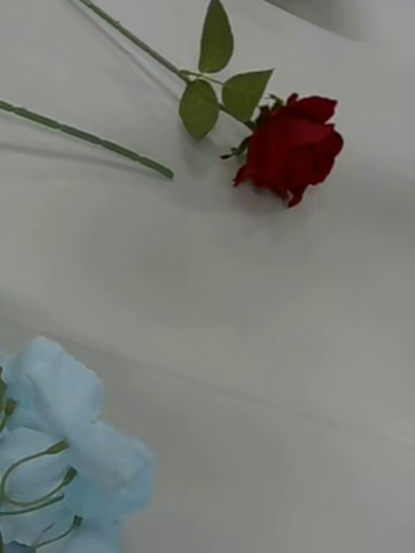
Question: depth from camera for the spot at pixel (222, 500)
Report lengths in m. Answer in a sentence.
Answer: Judging by eye, the spot at pixel (222, 500) is 0.346 metres from the camera.

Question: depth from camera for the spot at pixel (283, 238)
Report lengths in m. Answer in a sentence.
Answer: Judging by eye, the spot at pixel (283, 238) is 0.468 metres from the camera.

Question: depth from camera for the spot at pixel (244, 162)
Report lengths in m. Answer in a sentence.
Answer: Judging by eye, the spot at pixel (244, 162) is 0.492 metres from the camera.

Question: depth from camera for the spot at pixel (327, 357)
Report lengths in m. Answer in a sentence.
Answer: Judging by eye, the spot at pixel (327, 357) is 0.429 metres from the camera.

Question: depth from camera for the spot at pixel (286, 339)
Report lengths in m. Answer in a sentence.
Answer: Judging by eye, the spot at pixel (286, 339) is 0.421 metres from the camera.

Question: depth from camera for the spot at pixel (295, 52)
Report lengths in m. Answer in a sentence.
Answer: Judging by eye, the spot at pixel (295, 52) is 0.597 metres from the camera.

